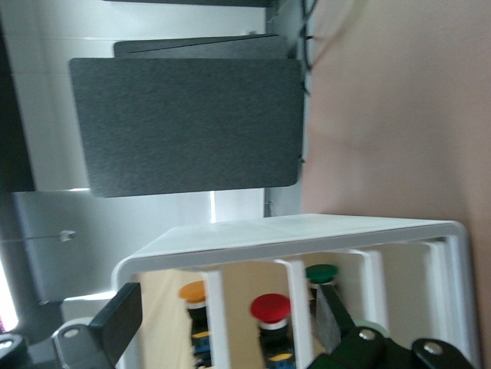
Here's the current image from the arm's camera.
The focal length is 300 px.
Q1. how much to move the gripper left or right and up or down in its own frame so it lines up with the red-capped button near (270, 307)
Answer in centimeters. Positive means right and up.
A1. 3.1, -5.8

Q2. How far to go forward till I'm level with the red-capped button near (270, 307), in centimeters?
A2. 10.5

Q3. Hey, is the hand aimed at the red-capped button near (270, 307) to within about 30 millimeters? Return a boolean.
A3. False

